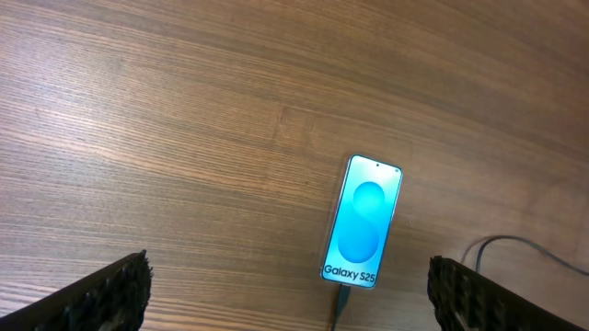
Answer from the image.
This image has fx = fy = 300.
- left/right shift for the phone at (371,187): 8.9 cm to the right
- TCP to the phone along tool axis: 23.1 cm
